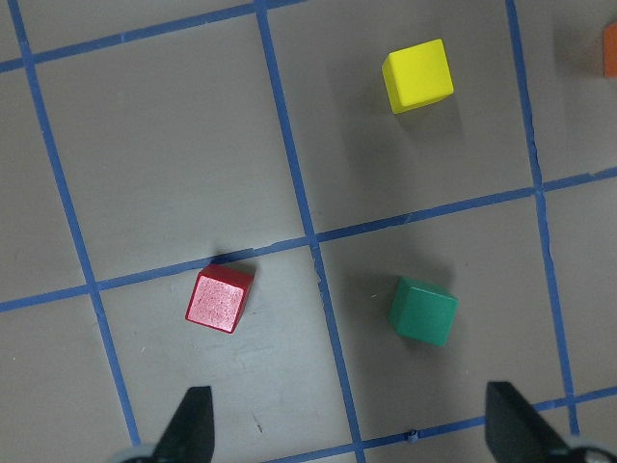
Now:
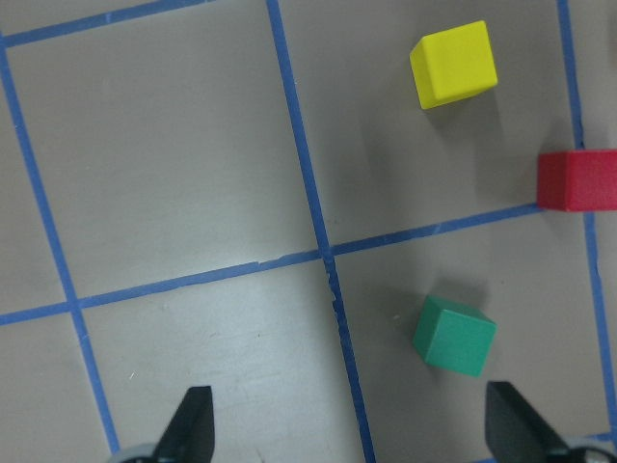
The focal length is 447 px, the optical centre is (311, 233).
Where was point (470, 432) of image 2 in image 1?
[441, 398]
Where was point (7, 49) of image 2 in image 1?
[36, 65]
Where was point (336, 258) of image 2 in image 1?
[321, 244]
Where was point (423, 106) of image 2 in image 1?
[394, 111]
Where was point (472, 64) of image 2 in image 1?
[432, 75]
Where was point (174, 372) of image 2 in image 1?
[180, 346]
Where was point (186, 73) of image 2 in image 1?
[189, 85]
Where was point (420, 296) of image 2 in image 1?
[395, 277]
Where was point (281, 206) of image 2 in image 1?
[272, 200]
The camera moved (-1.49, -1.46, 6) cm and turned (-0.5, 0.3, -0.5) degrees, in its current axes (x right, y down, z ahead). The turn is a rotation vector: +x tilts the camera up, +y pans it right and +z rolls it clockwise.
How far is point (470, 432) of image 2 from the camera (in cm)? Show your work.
Match in image 1: (441, 398)
Lens distortion: small
Without the rotation = (441, 398) rotated by (0.5, -0.3, 0.5) degrees = (437, 394)
Shift in y = 394 - 432 = -38 px
Pixels from centre = 394 - 233 = 161 px
Depth = (focal length · move down - pixels from centre · move ahead) / shift = (447 · (-1.46) - 161 · 6) / (-38) = (-652.62 - 966) / (-38) = -1618.62 / (-38) = 42.6 cm
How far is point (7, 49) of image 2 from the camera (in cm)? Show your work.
Match in image 1: (36, 65)
Lens distortion: small
Without the rotation = (36, 65) rotated by (0.5, -0.3, 0.5) degrees = (33, 58)
Shift in x = 33 - 7 = 26 px
Pixels from centre = 33 - 311 = -278 px
Depth = (focal length · move right - pixels from centre · move ahead) / shift = (447 · (-1.49) - (-278) · 6) / 26 = (-666.03 - (-1668)) / 26 = 1001.97 / 26 = 38.5 cm
